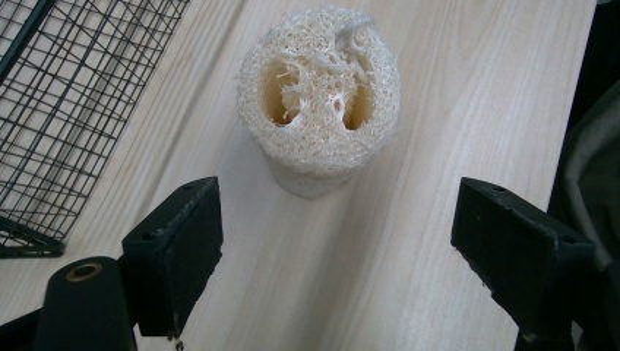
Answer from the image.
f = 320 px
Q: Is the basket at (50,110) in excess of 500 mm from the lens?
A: no
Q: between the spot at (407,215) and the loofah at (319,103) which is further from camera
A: the spot at (407,215)
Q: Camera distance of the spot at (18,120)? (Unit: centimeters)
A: 20.6 cm
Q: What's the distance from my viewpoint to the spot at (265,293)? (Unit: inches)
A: 6.9 in
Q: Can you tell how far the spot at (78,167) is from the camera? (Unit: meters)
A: 0.197 m
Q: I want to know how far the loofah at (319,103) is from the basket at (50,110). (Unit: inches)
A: 7.8 in
